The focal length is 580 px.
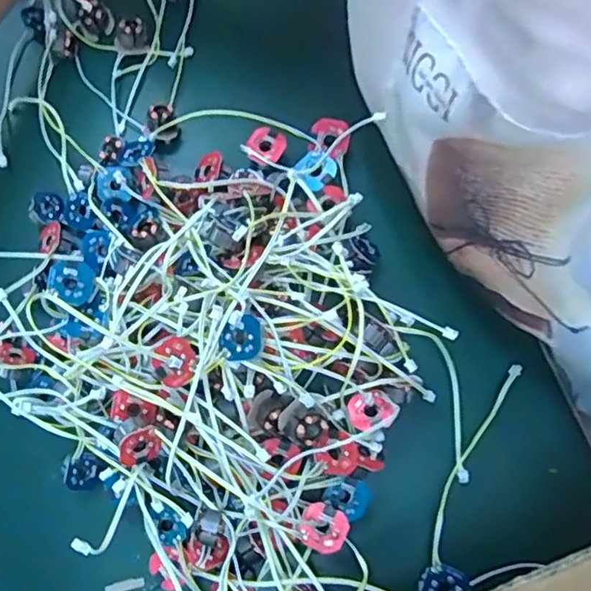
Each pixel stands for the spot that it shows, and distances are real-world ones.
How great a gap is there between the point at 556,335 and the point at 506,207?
0.164 ft

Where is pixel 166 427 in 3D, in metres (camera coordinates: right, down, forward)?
(-0.055, 0.056, 0.236)

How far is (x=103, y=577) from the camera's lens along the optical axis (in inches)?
10.01

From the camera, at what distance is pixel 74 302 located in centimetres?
23.8

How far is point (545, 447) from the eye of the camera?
28.6 cm

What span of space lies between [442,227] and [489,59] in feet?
0.28

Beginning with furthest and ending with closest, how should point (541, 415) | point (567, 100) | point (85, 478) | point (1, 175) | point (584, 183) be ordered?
point (1, 175)
point (541, 415)
point (85, 478)
point (584, 183)
point (567, 100)

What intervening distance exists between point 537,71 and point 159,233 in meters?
0.17

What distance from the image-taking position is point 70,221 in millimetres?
303

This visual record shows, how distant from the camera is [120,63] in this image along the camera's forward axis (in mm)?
339

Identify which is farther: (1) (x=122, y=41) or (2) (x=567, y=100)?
(1) (x=122, y=41)

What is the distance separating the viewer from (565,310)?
0.701 feet

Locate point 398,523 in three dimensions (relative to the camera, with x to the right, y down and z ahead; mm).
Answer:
(43, 102, 262)

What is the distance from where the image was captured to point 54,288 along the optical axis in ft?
0.78

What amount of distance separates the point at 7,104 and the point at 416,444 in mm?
296

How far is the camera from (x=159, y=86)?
344 millimetres

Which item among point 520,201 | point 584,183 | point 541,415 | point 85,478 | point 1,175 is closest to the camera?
point 584,183

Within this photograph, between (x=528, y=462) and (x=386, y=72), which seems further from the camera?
(x=528, y=462)

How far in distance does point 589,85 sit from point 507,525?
18.7 cm

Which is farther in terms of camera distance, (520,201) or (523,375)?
(523,375)

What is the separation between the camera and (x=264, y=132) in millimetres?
321

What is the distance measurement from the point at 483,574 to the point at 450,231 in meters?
0.15

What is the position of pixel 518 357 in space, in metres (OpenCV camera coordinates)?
(0.100, 0.031, 0.297)
